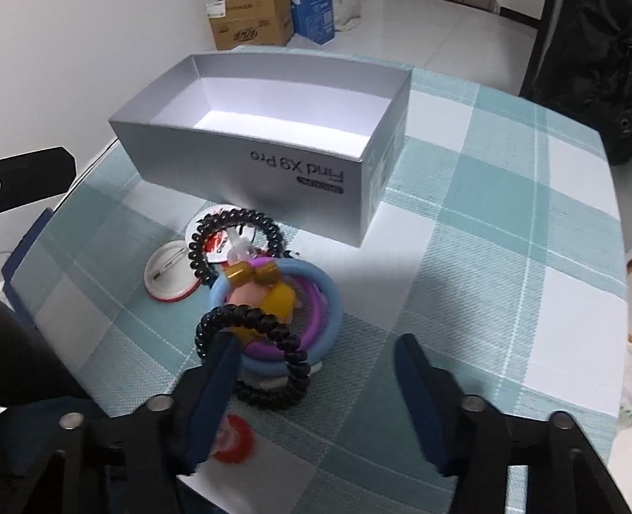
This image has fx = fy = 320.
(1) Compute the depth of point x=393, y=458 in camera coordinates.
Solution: Close to 4.6 in.
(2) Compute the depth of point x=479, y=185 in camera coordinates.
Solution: Close to 7.5 in.
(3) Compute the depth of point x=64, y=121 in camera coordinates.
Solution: Close to 26.6 in.
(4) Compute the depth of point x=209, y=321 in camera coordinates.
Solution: Close to 4.9 in.
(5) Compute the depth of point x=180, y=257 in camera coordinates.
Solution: Close to 7.1 in.
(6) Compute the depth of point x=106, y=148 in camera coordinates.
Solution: Close to 33.7 in.
